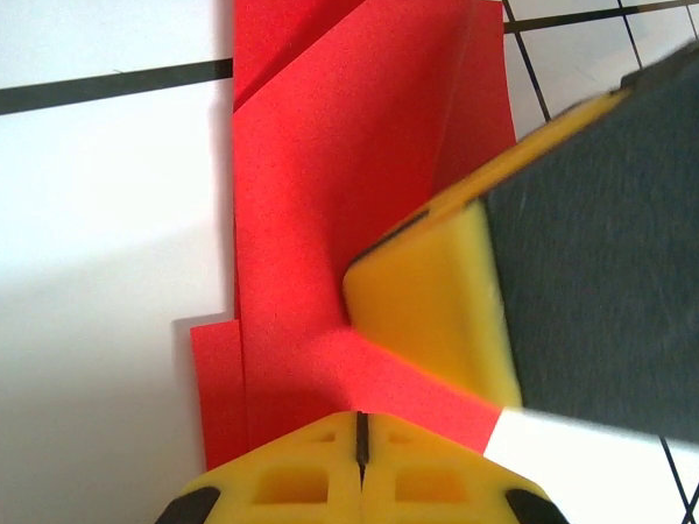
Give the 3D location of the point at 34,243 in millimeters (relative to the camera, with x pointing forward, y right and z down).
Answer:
(72, -49, -3)

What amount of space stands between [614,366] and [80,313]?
0.275 ft

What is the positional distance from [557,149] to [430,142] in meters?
0.060

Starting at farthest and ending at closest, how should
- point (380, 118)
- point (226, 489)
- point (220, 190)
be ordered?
point (380, 118)
point (220, 190)
point (226, 489)

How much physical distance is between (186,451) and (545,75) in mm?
168

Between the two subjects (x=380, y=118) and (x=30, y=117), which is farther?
(x=380, y=118)

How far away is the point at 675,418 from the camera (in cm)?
6.8

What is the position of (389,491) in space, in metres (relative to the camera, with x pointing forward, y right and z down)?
(0.063, 0.006, 0.032)

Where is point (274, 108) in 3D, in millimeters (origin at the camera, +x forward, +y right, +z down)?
(96, -16, -32)

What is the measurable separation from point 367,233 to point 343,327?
2.2 cm

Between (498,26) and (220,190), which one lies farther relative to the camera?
(498,26)

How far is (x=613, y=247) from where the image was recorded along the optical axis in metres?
0.064

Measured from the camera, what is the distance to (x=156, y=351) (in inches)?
3.13

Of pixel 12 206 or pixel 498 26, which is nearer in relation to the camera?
pixel 12 206

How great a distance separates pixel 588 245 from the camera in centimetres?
6.5

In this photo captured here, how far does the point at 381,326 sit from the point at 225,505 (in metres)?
0.044

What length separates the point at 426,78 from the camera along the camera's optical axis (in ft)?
0.407

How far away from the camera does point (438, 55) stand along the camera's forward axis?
0.418 feet

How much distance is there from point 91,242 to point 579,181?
0.076 metres

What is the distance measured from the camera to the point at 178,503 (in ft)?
0.199

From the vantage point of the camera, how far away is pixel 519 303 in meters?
0.069

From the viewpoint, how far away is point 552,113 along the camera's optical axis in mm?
167

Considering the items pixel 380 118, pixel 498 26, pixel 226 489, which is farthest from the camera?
pixel 498 26
